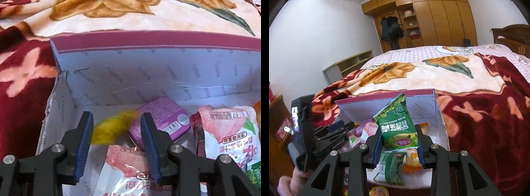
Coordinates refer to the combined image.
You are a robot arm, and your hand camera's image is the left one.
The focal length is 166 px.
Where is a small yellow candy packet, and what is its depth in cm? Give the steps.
Pixel: (112, 130)
Edges: (108, 117), (119, 136)
Size in pixels = sqrt((119 - 108)^2 + (136 - 117)^2) = 22 px
True size ≈ 2.0 cm
Depth = focal length * true size / size in pixels = 166 * 2.0 / 22 = 15.1 cm
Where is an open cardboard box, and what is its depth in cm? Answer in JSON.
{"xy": [166, 75], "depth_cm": 15.4}
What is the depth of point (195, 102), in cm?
17.7
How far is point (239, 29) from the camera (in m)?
0.380
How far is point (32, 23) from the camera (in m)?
0.314
